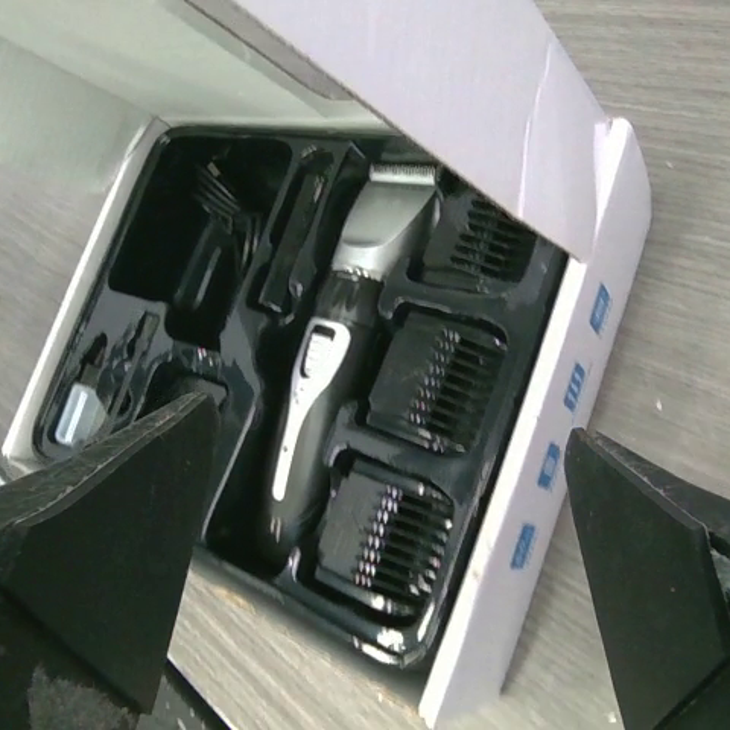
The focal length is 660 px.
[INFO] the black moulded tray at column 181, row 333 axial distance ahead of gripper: 0.134 m
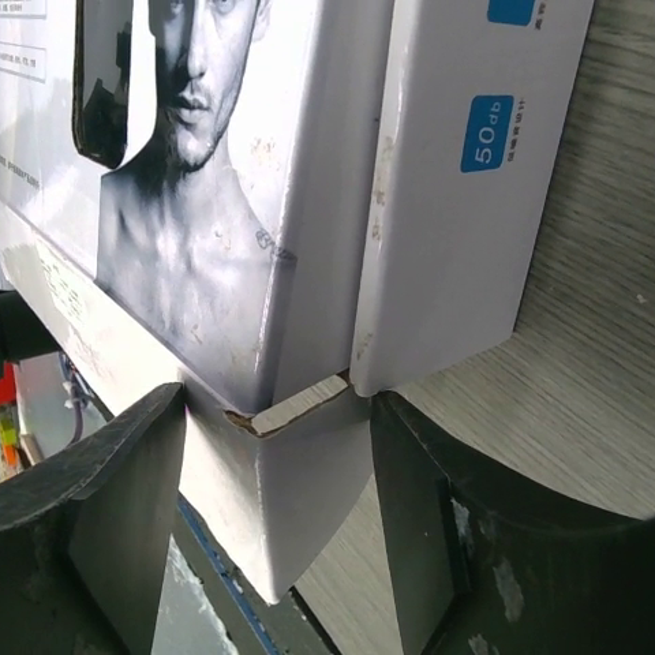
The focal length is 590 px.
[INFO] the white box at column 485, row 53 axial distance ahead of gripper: 0.032 m
